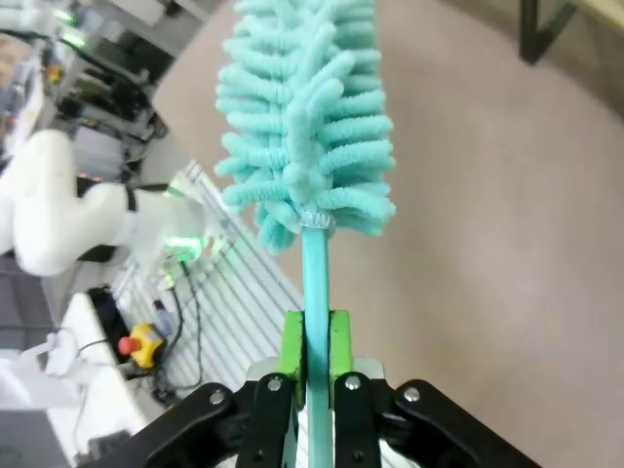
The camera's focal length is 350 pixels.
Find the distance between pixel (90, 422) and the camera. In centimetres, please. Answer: 73.4 cm
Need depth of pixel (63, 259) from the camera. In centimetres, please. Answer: 45.8 cm
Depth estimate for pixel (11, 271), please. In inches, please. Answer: 103.7 in
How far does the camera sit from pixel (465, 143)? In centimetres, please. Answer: 38.3 cm
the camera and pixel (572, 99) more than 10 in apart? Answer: Yes
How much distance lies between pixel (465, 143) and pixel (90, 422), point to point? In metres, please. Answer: 1.055 m
